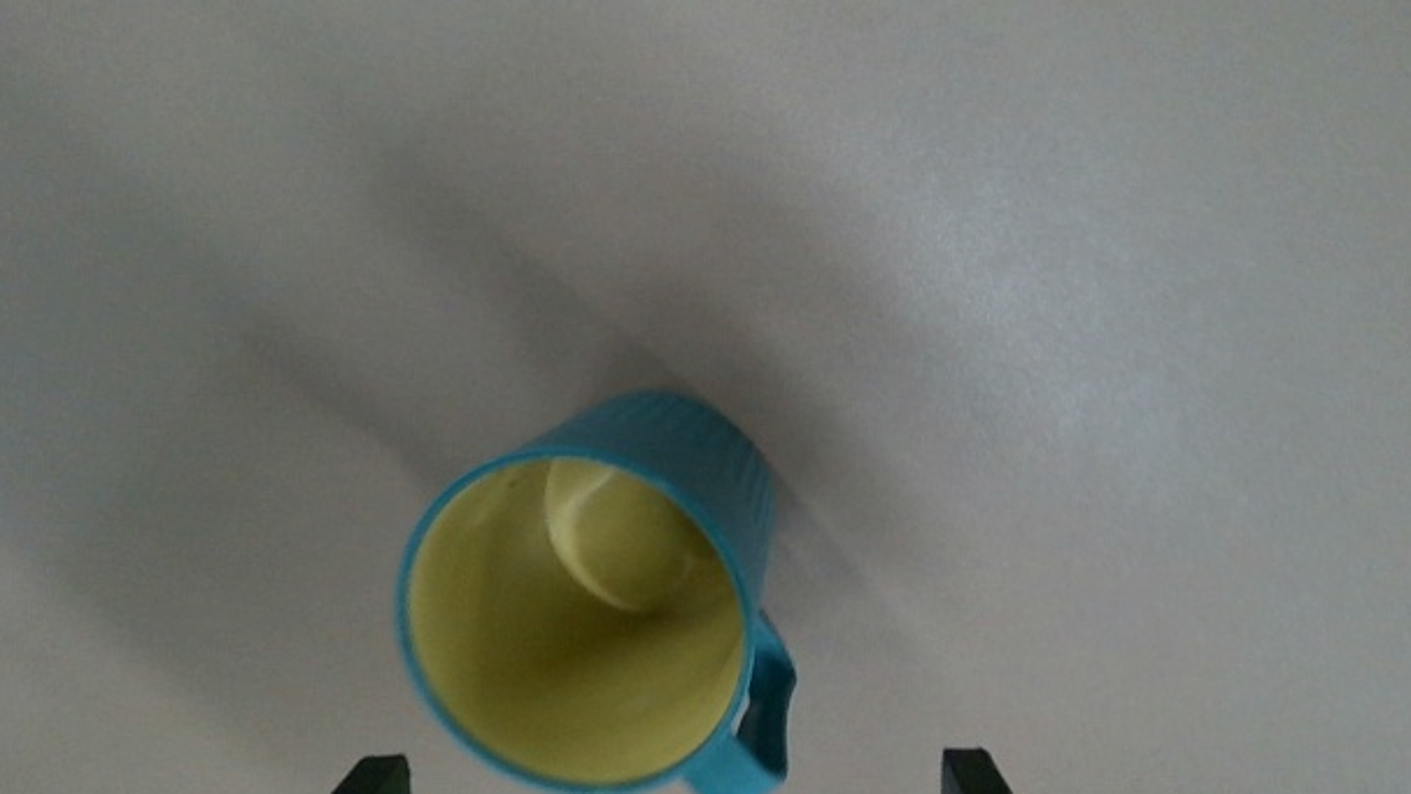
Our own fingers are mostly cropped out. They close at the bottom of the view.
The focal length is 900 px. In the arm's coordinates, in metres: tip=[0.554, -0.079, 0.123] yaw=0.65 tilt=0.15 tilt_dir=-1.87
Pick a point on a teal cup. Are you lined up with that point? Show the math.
Teal cup: pixel (597, 611)
Where the gripper would land: (745, 551)
Gap right in the picture ≈ -0.046 m
Gap up in the picture ≈ -0.017 m
Picture right, in the arm's axes = (cos(yaw), sin(yaw)) = (cos(0.65), sin(0.65)) = (0.796, 0.605)
Picture up, in the arm's axes = (-sin(yaw), cos(yaw)) = (-0.605, 0.796)
Move = gap right * picture right + gap up * picture up = -0.046 * (0.796, 0.605) + (-0.017) * (-0.605, 0.796) = (-0.026, -0.041) m
Goal = tip + move = (0.554, -0.079) + (-0.026, -0.041) = (0.528, -0.120) m
Distance to move = sqrt((-0.026)^2 + (-0.041)^2) = 0.049 m
Lined up (within 0.02 m)? 0.049 >= 0.02, so no
